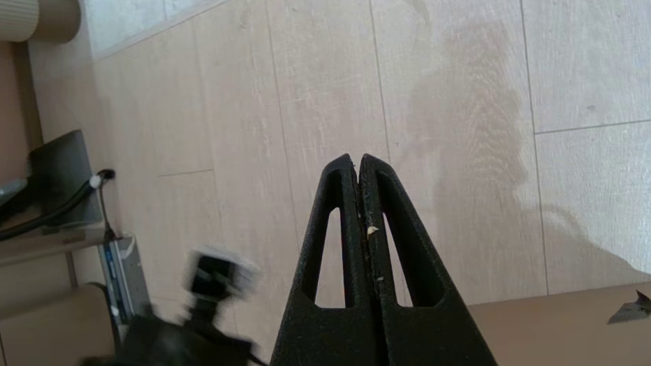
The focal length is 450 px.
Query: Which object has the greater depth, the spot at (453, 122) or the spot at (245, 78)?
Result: spot at (245, 78)
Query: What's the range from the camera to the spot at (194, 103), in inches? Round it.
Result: 36
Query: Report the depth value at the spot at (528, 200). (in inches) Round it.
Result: 22
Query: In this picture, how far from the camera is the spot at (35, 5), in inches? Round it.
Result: 45
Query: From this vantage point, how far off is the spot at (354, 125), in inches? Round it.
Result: 28
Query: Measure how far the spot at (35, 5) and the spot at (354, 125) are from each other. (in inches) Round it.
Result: 39
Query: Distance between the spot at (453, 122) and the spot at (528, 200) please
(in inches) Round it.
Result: 6
